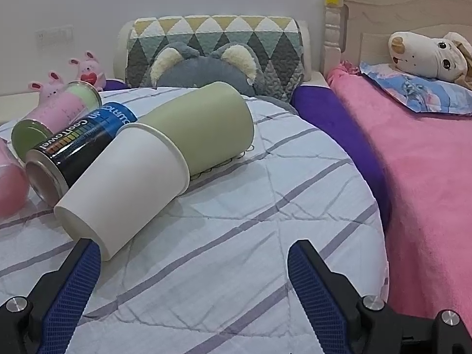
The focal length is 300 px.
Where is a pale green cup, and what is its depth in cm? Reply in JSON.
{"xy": [212, 124], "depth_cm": 27.2}
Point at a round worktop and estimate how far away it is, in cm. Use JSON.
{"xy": [223, 294], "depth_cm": 17.4}
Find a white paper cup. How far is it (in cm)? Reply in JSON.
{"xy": [122, 185], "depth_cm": 20.0}
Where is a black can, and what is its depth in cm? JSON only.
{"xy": [74, 152], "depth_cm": 24.2}
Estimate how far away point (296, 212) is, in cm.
23.5
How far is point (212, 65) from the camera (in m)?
0.954
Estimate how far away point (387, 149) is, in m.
0.611
